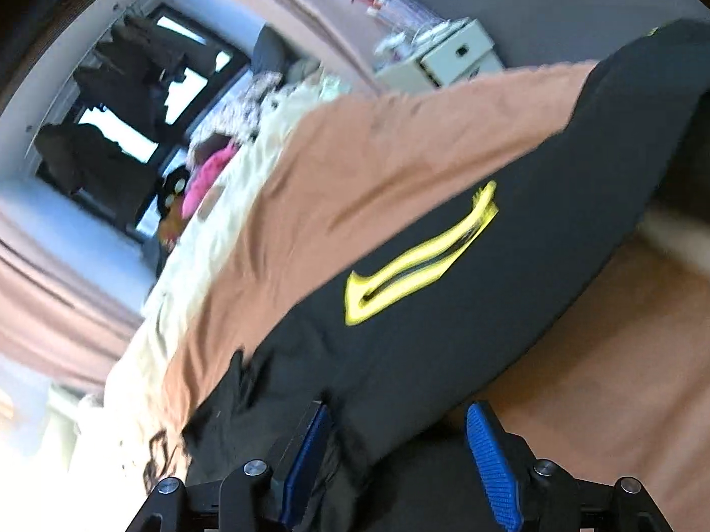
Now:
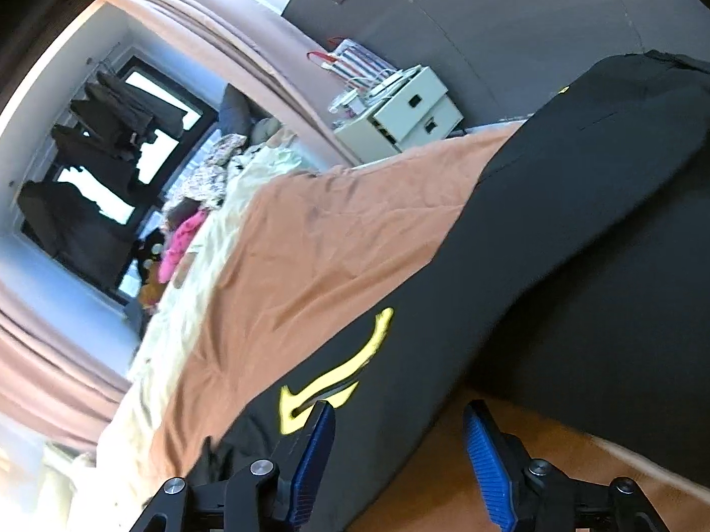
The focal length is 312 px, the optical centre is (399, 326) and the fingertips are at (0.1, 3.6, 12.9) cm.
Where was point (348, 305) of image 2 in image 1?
[431, 193]
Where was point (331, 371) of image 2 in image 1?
[417, 249]
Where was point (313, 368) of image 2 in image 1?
[390, 251]
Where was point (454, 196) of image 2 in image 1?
[543, 105]
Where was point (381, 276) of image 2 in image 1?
[472, 165]
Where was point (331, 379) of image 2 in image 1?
[415, 256]
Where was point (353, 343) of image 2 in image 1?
[445, 221]
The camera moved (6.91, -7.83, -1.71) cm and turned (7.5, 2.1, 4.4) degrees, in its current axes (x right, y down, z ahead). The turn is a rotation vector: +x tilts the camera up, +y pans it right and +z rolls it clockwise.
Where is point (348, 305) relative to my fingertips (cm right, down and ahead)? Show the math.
Match in image 1: (431, 193)
Lens distortion: too large to triangulate
Estimated depth ≈ 34.7 cm
Right of the camera = (x − centre x) × depth ÷ focal length = (348 − 399) × 34.7 ÷ 312 = -5.7 cm
Down from the camera = (y − centre y) × depth ÷ focal length = (305 − 326) × 34.7 ÷ 312 = -2.3 cm
From the fingertips = (right, down, depth) − fingertips = (-5.7, -2.3, 34.7) − (0.1, 3.6, 12.9) = (-5.8, -5.9, 21.8) cm
Is that point where the fingertips would close? no
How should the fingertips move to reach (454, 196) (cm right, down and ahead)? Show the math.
Match in image 1: (543, 105)
Lens distortion: too large to triangulate
Estimated depth ≈ 31.1 cm
Right of the camera ≈ 6.0 cm
Down from the camera ≈ -14.1 cm
From the fingertips = (right, down, depth) − fingertips = (6.0, -14.1, 31.1) − (0.1, 3.6, 12.9) = (5.9, -17.7, 18.2) cm
Is that point where the fingertips would close? no
